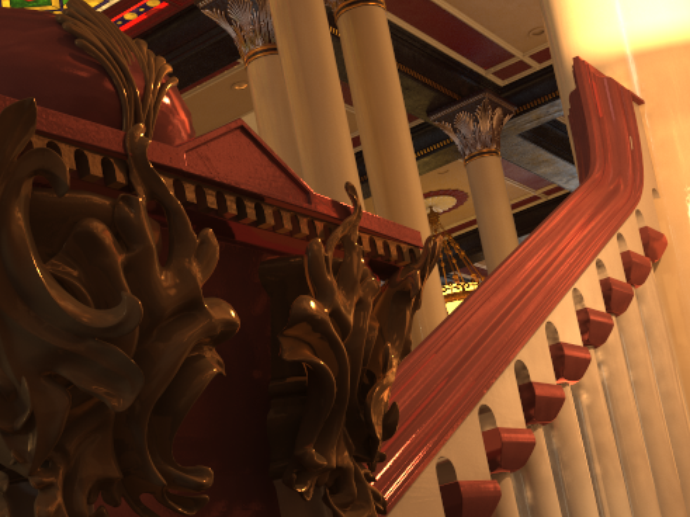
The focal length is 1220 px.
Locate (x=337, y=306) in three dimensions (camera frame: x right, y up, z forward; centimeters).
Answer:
(0, -4, 90)

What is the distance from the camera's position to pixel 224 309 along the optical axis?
788mm

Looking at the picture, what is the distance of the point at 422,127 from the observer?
13.3m

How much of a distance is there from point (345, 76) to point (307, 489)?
34.4 feet

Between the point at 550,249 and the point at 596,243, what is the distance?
0.11 meters

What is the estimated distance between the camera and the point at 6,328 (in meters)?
0.68

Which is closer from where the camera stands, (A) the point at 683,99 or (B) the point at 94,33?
(B) the point at 94,33

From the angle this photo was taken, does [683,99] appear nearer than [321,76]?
Yes

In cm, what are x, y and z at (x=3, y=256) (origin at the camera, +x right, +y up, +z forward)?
(-18, 0, 68)

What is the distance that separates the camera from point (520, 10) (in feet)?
37.3

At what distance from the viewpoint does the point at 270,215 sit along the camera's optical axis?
0.87 m

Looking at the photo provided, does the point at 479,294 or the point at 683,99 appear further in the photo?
the point at 683,99

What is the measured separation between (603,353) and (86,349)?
4.67 ft

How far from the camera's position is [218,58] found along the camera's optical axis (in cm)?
1045

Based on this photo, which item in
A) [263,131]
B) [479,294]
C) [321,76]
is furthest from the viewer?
[263,131]

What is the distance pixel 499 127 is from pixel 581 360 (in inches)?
420

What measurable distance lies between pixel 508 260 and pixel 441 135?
455 inches

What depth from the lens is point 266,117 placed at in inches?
362

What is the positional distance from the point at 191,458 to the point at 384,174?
25.4 ft

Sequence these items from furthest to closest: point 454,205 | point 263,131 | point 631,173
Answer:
point 454,205 → point 263,131 → point 631,173

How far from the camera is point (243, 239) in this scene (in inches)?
34.9

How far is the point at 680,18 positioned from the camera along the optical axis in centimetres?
247

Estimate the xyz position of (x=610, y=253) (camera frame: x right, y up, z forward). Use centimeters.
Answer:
(44, 1, 204)
